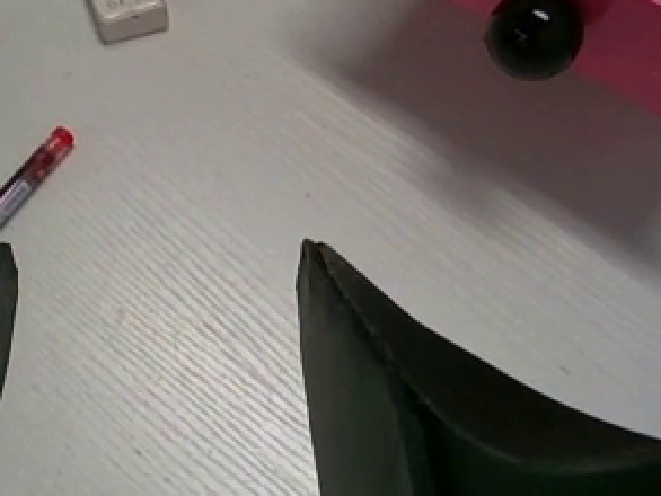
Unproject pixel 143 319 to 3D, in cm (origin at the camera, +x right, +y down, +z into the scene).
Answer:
(-7.1, 2.7, 33.3)

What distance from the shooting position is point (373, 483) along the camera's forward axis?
3.78 inches

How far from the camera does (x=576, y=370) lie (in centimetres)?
34.7

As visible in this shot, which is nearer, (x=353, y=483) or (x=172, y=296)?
(x=353, y=483)

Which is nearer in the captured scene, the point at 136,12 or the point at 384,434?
the point at 384,434

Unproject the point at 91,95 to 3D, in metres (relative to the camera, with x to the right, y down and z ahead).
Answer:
(-0.103, -0.066, 0.368)

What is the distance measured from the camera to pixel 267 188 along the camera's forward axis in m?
0.36

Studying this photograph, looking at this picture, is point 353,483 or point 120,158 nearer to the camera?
point 353,483

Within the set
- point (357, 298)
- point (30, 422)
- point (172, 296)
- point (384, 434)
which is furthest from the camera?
point (172, 296)

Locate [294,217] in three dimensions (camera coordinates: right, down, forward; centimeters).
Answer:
(-1.5, -1.3, 35.7)

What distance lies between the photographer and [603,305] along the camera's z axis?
359 millimetres

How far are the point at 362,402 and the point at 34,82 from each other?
0.31 m

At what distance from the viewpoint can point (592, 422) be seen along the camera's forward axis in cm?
8.6

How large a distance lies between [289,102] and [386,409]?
30.1cm

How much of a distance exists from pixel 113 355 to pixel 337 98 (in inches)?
5.71

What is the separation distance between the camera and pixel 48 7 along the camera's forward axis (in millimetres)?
383

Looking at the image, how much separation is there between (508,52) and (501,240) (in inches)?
3.61

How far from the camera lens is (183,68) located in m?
0.38

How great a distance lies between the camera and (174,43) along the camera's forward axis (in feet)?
1.26

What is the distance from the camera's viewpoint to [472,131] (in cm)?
38.3

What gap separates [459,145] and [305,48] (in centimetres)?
7.9

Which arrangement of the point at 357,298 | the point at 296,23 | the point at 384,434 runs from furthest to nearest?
the point at 296,23 → the point at 357,298 → the point at 384,434

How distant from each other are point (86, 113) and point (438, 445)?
31.9cm
